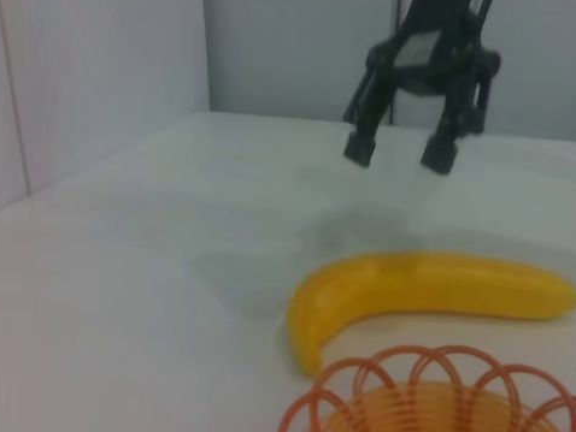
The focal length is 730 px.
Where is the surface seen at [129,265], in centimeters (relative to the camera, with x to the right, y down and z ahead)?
(-11.8, 3.7, 54.7)

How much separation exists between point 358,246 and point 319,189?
135 millimetres

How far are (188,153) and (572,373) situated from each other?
1.651 feet

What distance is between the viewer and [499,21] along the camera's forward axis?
0.88 metres

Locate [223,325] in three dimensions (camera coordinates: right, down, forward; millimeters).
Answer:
(-41, 70, 466)

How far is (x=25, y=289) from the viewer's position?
512mm

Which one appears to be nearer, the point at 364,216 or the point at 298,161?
the point at 364,216

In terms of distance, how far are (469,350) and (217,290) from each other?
21.6cm

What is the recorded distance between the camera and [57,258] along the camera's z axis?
1.837 ft

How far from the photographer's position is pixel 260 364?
0.42m

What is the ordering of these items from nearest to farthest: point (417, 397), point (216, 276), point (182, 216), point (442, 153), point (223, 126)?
1. point (417, 397)
2. point (442, 153)
3. point (216, 276)
4. point (182, 216)
5. point (223, 126)

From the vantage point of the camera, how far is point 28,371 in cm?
42.0

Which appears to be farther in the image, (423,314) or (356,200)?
(356,200)

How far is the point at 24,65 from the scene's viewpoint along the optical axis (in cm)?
64.9

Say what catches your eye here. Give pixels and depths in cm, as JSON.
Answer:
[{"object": "banana", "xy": [424, 289], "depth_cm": 47.5}, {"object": "basket", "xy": [438, 430], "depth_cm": 33.0}]

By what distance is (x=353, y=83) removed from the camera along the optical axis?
0.95 metres

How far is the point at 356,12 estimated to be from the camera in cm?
91.9

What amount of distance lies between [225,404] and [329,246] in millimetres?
216
